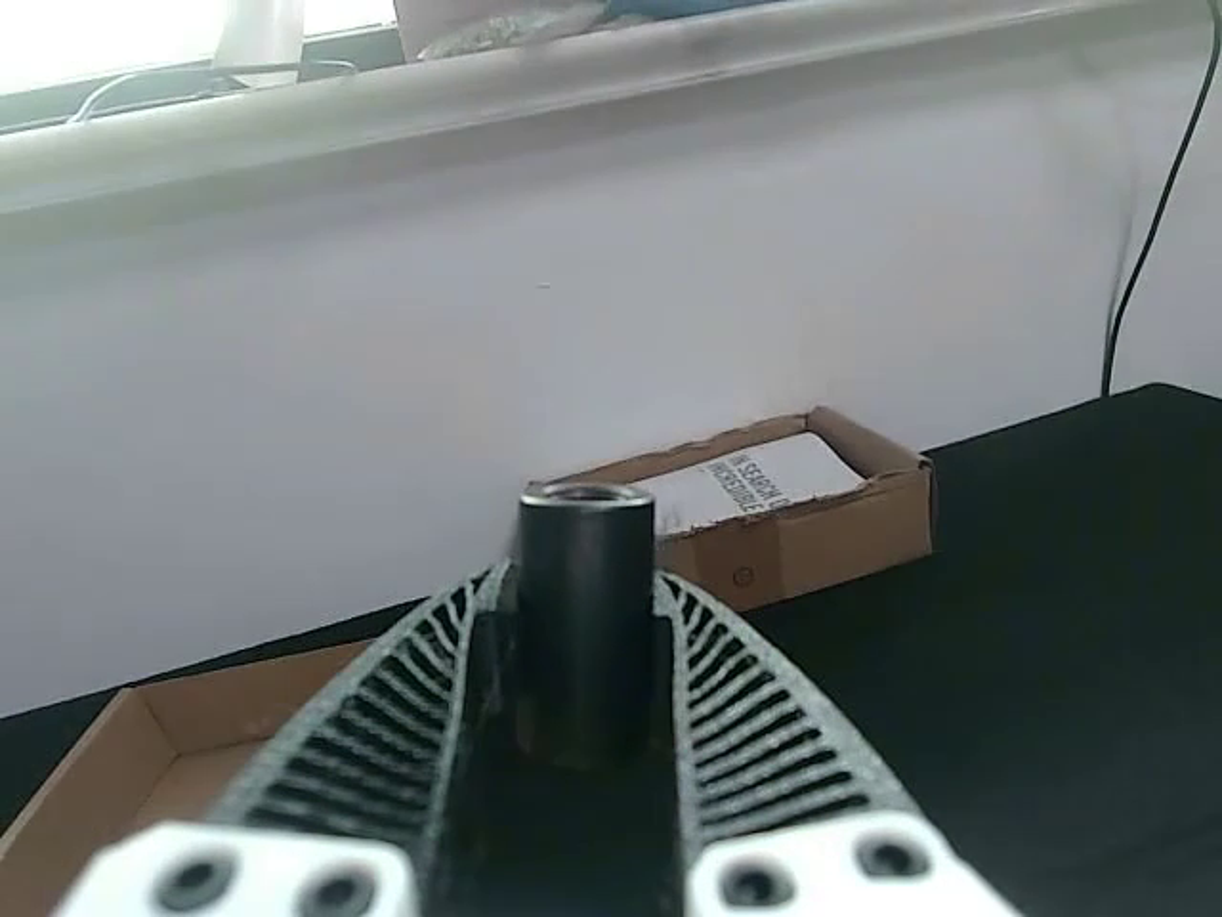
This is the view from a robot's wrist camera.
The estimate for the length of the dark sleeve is 4.1 cm.
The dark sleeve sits 12.3 cm from the camera.
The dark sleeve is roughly 2.0 cm across.
